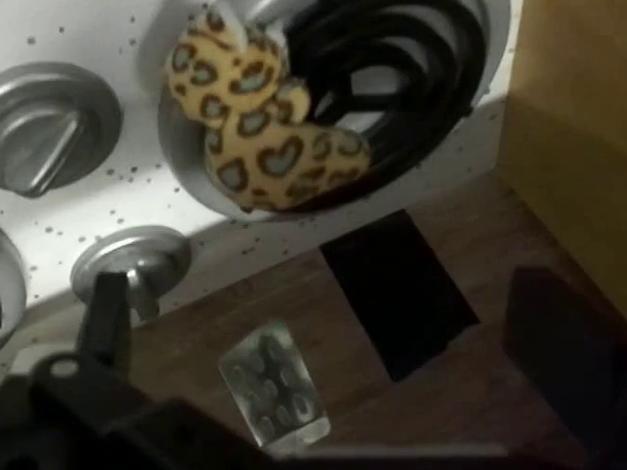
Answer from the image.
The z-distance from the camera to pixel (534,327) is 15.0 cm.
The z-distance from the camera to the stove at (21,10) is 18.4 cm.
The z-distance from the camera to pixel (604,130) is 26.3 cm.
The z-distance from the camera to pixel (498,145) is 34.2 cm.
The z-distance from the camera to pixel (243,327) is 33.8 cm.
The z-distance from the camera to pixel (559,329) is 14.2 cm.
